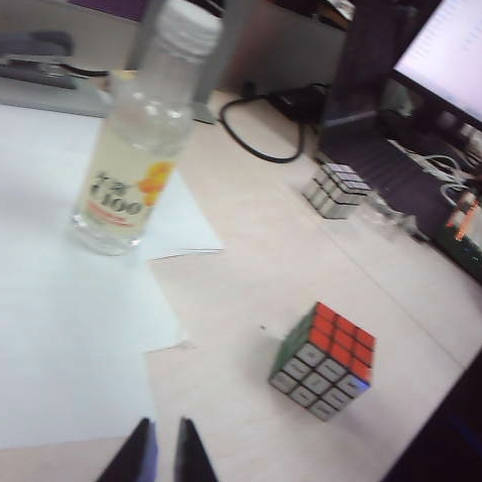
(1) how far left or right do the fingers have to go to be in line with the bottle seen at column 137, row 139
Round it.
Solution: 0.05 meters left to line up with the bottle seen at column 137, row 139.
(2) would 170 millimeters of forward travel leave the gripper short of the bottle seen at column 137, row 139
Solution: Yes.
